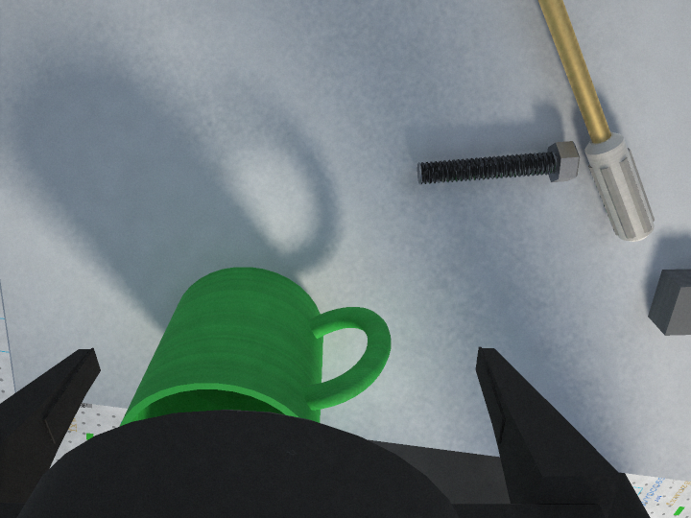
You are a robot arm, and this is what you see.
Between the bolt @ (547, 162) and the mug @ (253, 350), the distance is 5.7 inches.
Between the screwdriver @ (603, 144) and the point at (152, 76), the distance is 7.4 inches.
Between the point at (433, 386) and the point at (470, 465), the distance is 18.6 inches.
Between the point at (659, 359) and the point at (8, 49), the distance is 13.6 inches.
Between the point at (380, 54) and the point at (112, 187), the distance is 5.2 inches.
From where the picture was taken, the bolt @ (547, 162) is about 8.7 inches away.
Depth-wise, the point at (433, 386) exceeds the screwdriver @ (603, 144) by 3.1 inches.
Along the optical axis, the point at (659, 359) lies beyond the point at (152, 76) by 3.0 inches.
